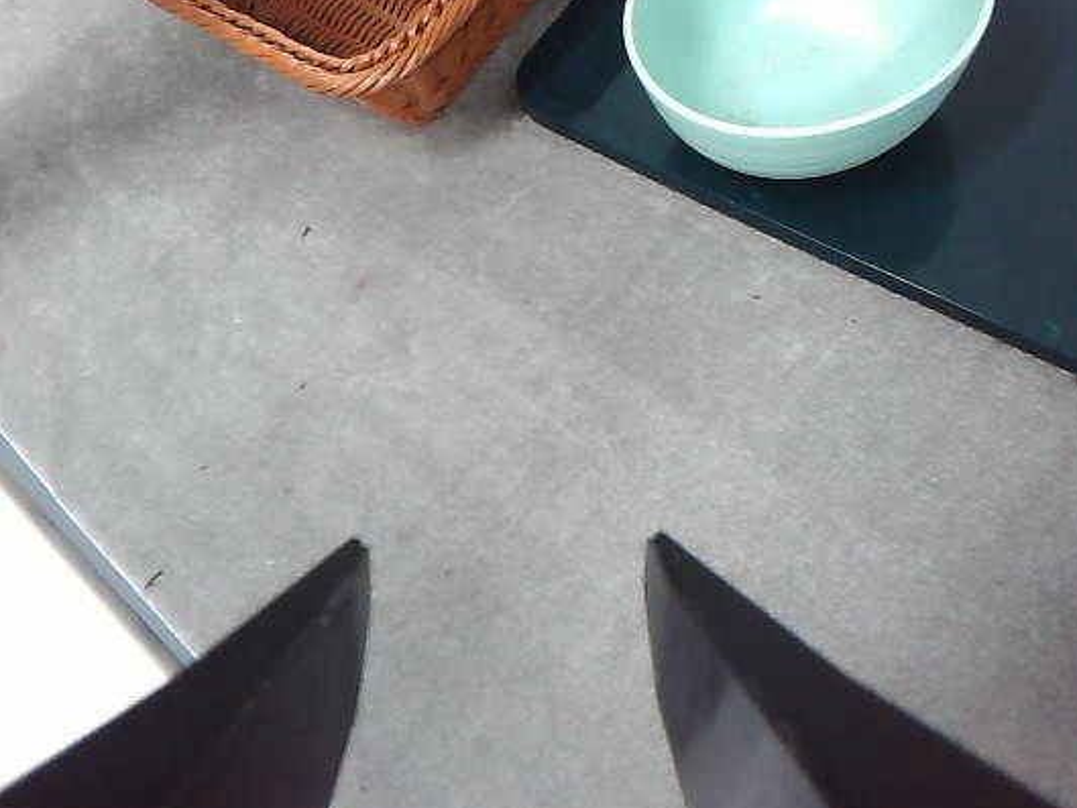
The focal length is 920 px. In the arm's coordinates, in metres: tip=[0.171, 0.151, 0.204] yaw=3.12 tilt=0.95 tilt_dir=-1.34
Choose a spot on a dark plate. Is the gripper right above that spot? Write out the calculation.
Dark plate: pixel (1037, 167)
Spot straight below the gripper: (698, 753)
Gap right in the image: about 0.136 m
Gap up in the image: about 0.183 m
Image right, in the arm's axes = (cos(yaw), sin(yaw)) = (cos(3.12), sin(3.12)) = (-1.000, 0.022)
Image up, in the arm's axes = (-sin(yaw), cos(yaw)) = (-0.022, -1.000)
Move = gap right * image right + gap up * image up = 0.136 * (-1.000, 0.022) + 0.183 * (-0.022, -1.000) = (-0.140, -0.180) m
Target = tip + move = (0.171, 0.151) + (-0.140, -0.180) = (0.031, -0.029) m
Length of the move = sqrt((-0.140)^2 + (-0.180)^2) = 0.228 m
Lined up (within 0.02 m)? 0.228 >= 0.02, so no
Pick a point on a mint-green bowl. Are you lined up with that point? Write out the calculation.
Mint-green bowl: pixel (811, 15)
Spot straight below the gripper: (698, 753)
Gap right in the image: about 0.074 m
Gap up in the image: about 0.265 m
Image right, in the arm's axes = (cos(yaw), sin(yaw)) = (cos(3.12), sin(3.12)) = (-1.000, 0.022)
Image up, in the arm's axes = (-sin(yaw), cos(yaw)) = (-0.022, -1.000)
Move = gap right * image right + gap up * image up = 0.074 * (-1.000, 0.022) + 0.265 * (-0.022, -1.000) = (-0.080, -0.263) m
Target = tip + move = (0.171, 0.151) + (-0.080, -0.263) = (0.091, -0.112) m
Length of the move = sqrt((-0.080)^2 + (-0.263)^2) = 0.275 m
Lined up (within 0.02 m)? 0.275 >= 0.02, so no
